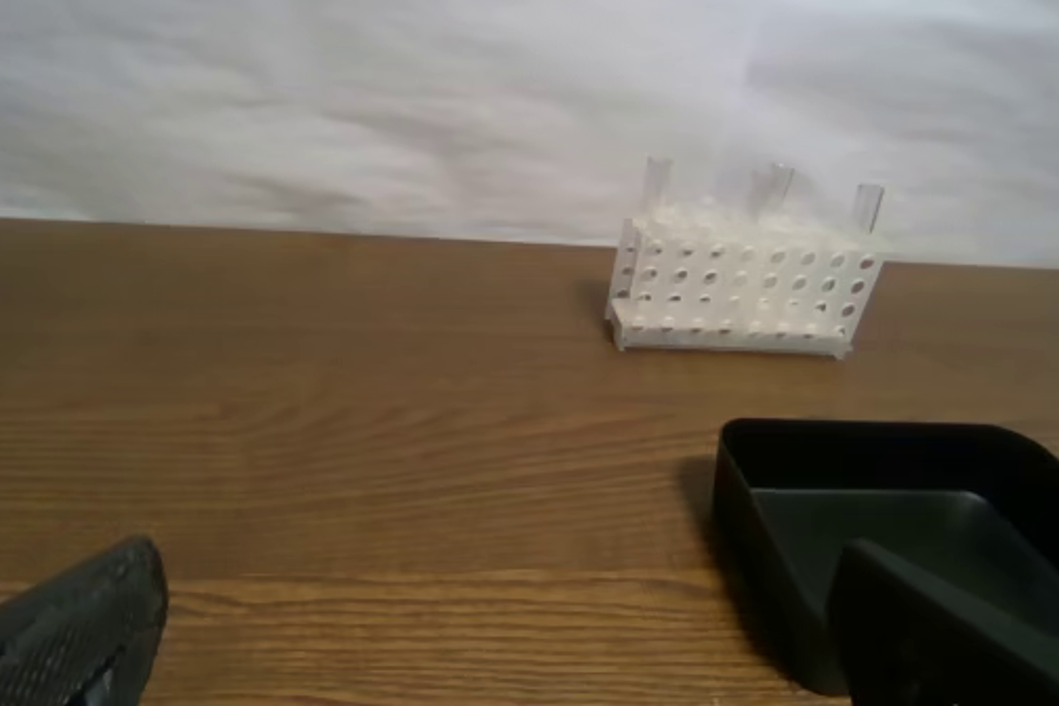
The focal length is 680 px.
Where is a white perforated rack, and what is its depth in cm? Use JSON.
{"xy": [751, 282], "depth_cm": 47.2}
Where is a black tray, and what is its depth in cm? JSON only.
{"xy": [952, 492], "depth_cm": 38.2}
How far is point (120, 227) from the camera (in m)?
0.589
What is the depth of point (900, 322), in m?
0.578
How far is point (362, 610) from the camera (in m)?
0.287
